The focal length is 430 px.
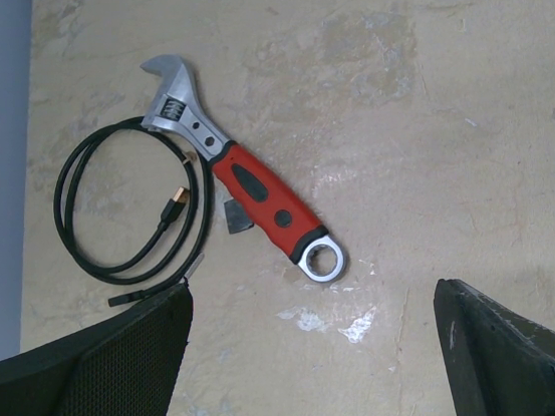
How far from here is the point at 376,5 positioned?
0.326m

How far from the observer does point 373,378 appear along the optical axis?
0.280 m

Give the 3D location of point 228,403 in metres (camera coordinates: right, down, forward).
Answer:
(-0.036, 0.145, 0.326)

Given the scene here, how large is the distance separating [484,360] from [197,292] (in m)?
0.285

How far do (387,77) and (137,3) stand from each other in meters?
0.271

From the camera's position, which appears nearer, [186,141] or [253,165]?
[253,165]

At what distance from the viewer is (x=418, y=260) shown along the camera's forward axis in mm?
279

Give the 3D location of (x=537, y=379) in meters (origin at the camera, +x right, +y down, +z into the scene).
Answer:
(0.045, 0.030, 0.069)

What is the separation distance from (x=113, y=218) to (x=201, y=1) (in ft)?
0.691

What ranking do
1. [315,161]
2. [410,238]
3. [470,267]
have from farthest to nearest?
[315,161] → [410,238] → [470,267]

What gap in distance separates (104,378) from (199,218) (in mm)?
278

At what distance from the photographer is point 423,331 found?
270mm

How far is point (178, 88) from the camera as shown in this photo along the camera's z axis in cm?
38.0

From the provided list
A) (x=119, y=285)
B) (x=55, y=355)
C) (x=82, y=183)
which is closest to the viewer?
(x=55, y=355)

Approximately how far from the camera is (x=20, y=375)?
7.3 centimetres

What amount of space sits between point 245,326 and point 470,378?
0.793 ft

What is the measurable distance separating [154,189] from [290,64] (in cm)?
15.9

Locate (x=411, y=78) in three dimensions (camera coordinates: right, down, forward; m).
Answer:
(0.098, -0.094, 0.303)

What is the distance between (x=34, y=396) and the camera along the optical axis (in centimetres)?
7.1

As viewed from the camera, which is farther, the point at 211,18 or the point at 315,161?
the point at 211,18

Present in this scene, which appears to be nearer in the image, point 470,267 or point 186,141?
point 470,267

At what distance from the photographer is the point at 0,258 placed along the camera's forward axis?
0.452 m

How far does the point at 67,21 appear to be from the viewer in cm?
48.5
